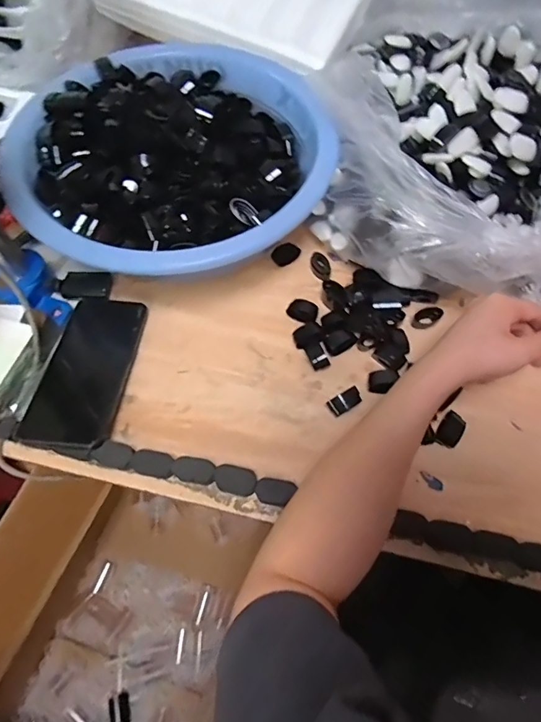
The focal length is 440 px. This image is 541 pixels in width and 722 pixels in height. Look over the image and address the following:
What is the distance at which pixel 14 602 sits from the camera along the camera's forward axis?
2.724 ft

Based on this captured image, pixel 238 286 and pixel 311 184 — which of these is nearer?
pixel 311 184

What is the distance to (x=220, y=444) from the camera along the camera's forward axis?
0.435 meters

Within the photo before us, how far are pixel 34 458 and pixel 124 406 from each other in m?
0.086

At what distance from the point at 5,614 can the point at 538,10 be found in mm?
1170

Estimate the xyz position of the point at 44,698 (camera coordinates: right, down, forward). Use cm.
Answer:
(-41.9, 62.6, 95.1)

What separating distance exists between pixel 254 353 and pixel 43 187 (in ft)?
0.869

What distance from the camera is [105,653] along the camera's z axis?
0.972 metres

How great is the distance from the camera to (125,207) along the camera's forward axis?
1.461 ft

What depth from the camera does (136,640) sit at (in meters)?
0.973

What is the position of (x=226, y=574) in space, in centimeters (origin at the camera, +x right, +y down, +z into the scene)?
(-8.8, 44.4, 100.9)

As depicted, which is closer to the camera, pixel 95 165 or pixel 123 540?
pixel 95 165

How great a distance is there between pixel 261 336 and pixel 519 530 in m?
0.301

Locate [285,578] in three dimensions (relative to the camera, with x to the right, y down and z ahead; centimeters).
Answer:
(1.2, 14.9, 32.9)

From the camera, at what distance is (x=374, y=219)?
0.404 meters

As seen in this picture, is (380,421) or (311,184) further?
(311,184)

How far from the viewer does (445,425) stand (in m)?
0.424

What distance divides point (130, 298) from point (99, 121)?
203mm

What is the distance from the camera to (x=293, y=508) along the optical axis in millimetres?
353

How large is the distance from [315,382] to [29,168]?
14.20 inches

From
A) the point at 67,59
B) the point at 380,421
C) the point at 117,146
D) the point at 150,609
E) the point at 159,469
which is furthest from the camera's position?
the point at 150,609

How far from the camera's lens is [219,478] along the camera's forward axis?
1.348ft

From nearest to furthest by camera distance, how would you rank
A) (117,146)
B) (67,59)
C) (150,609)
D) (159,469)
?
(159,469)
(117,146)
(67,59)
(150,609)
